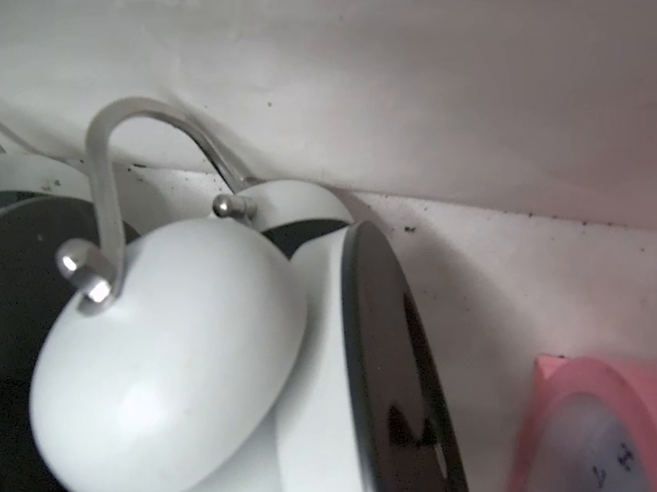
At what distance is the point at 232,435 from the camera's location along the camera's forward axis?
0.08m

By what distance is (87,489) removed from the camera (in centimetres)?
7.6

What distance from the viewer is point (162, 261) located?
0.09 m

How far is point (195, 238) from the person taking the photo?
90 mm

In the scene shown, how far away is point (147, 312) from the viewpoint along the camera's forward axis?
0.08m

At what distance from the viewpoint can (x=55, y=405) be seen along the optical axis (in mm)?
78

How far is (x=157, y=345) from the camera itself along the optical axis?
0.08 metres
